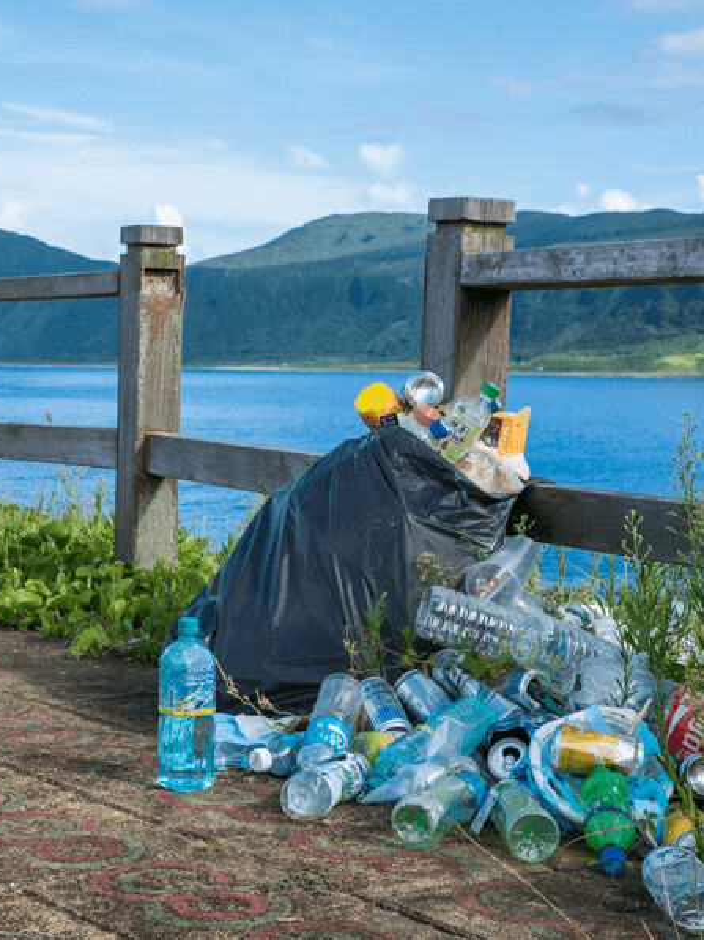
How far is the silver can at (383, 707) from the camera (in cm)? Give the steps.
Opposite edges: (368, 677), (392, 731)
Real size: about 17.4 cm
Size in pixels = sqrt((392 - 368)^2 + (731 - 677)^2) = 59 px
Focal length: about 1230 px
Depth = focal length * real size / size in pixels = 1230 * 17.4 / 59 = 362.7 cm
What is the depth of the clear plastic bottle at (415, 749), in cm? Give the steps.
Opposite edges: (367, 791), (495, 707)
Real size: about 42.3 cm
Size in pixels = sqrt((495 - 367)^2 + (791 - 707)^2) = 153 px
Depth = focal length * real size / size in pixels = 1230 * 42.3 / 153 = 340.1 cm
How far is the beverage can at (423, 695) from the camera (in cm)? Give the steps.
Opposite edges: (400, 675), (439, 714)
Real size: about 16.2 cm
Size in pixels = sqrt((439 - 400)^2 + (714 - 675)^2) = 55 px
Depth = focal length * real size / size in pixels = 1230 * 16.2 / 55 = 362.3 cm
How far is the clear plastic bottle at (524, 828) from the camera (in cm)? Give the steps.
Opposite edges: (498, 787), (554, 851)
Real size: about 20.2 cm
Size in pixels = sqrt((554 - 498)^2 + (851 - 787)^2) = 85 px
Depth = focal length * real size / size in pixels = 1230 * 20.2 / 85 = 292.3 cm
